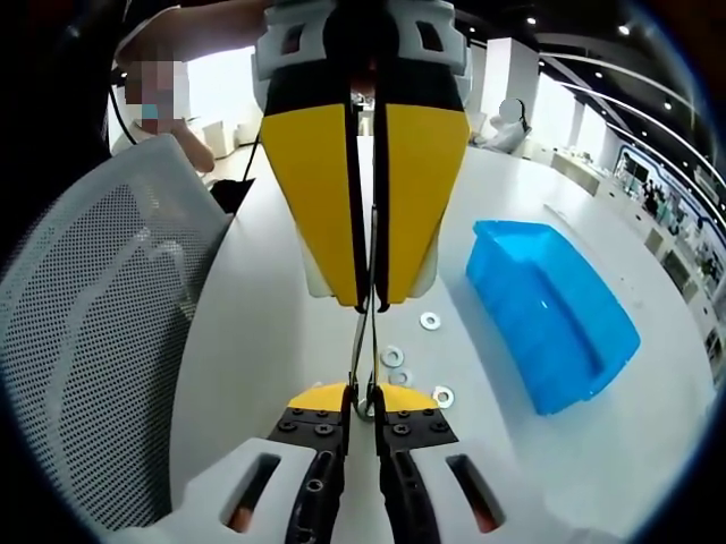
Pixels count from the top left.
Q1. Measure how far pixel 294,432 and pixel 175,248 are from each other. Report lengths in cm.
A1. About 23 cm apart.

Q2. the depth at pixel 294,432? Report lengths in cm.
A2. Its depth is about 6 cm.

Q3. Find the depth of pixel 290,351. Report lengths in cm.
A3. Pixel 290,351 sits about 15 cm away.

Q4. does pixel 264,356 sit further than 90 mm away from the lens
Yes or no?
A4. Yes

